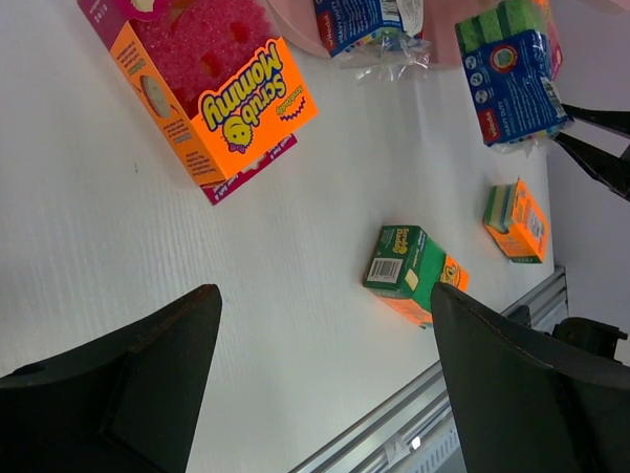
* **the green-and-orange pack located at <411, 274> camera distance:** 0.392 m
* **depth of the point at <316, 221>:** 0.376 m
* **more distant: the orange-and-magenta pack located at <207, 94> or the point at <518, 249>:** the point at <518, 249>
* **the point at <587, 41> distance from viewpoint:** 0.703 m
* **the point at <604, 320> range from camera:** 0.787 m
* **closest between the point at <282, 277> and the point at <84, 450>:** the point at <84, 450>
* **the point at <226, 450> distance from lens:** 0.315 m
